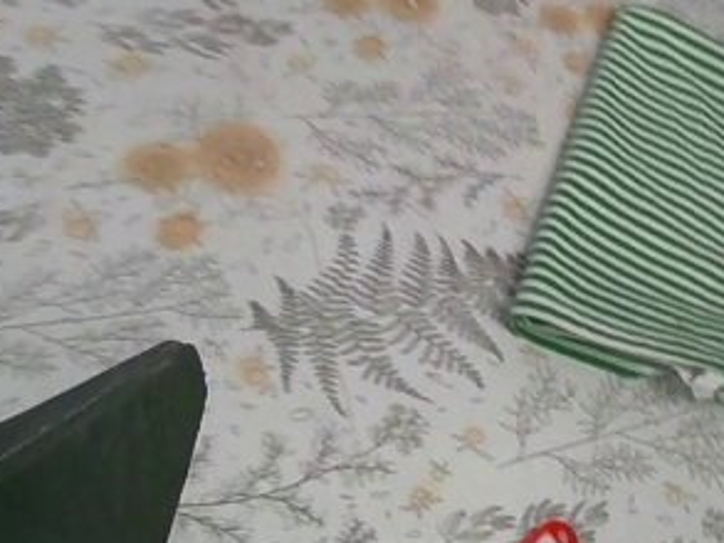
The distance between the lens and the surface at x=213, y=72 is 53.8 centimeters.
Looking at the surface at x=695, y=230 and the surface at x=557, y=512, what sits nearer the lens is the surface at x=557, y=512.
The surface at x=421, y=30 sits 59.3 centimeters from the camera.
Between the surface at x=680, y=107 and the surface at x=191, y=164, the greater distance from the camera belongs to the surface at x=680, y=107.
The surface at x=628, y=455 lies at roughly 47.3 centimeters from the camera.
